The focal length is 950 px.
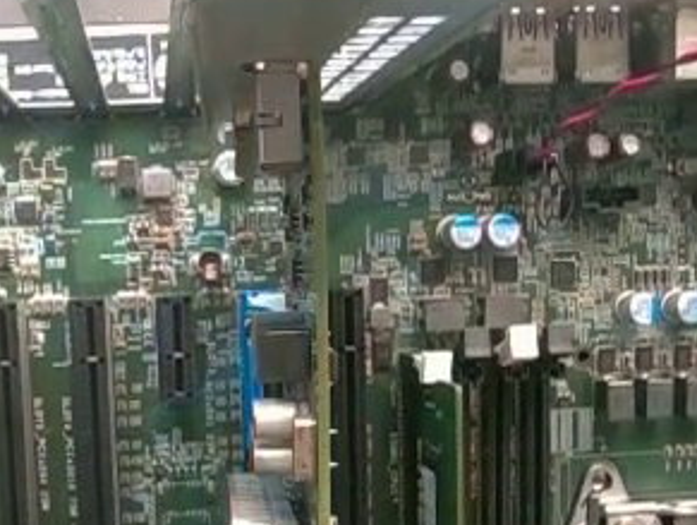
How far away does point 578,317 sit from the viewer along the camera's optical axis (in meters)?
0.248

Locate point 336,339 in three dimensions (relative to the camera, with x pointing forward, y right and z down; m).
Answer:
(0.229, -0.003, 0.019)

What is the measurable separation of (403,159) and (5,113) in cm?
9.7

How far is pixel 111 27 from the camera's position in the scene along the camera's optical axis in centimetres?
14.5

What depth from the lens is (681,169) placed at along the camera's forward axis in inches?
9.92

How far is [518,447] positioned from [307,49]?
133 millimetres

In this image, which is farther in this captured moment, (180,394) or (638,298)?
(638,298)

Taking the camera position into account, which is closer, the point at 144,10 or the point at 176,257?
the point at 144,10

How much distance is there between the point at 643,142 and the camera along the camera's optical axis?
0.250m

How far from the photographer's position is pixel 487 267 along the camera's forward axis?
0.799 ft

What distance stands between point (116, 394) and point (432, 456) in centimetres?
7.7

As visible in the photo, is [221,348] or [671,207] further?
[671,207]

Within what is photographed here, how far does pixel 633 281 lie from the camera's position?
251mm

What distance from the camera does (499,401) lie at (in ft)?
0.784

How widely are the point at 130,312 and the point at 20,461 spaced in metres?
0.045

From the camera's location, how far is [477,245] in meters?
0.243

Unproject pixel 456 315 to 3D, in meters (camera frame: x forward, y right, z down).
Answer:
(0.238, 0.026, 0.013)
